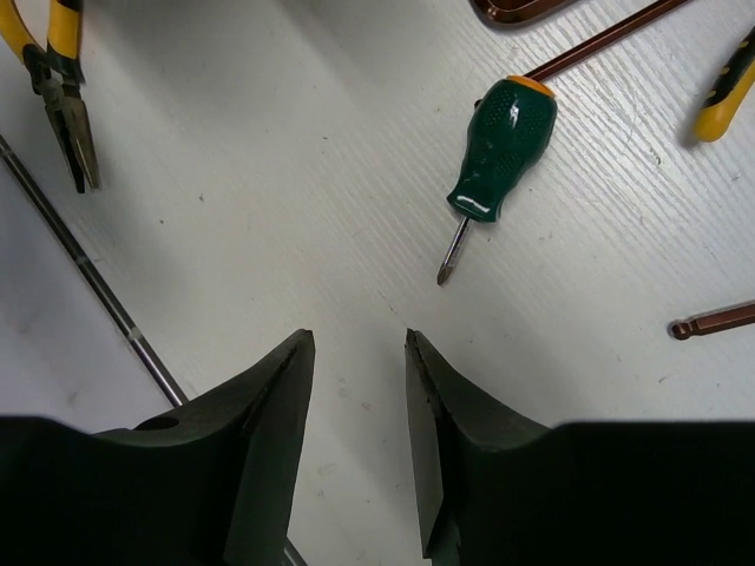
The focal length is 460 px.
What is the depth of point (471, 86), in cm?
21.7
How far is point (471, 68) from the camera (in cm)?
21.6
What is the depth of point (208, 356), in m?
0.295
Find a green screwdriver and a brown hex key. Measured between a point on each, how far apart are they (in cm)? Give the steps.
Green screwdriver: at (501, 146), depth: about 19.1 cm
Brown hex key: at (602, 37), depth: about 19.3 cm
Gap across the image: about 6.4 cm
Depth gap = 19.3 - 19.1 = 0.2 cm
Total distance = sqrt(gap across the image^2 + depth gap^2) = sqrt(6.4^2 + 0.2^2) = 6.4 cm
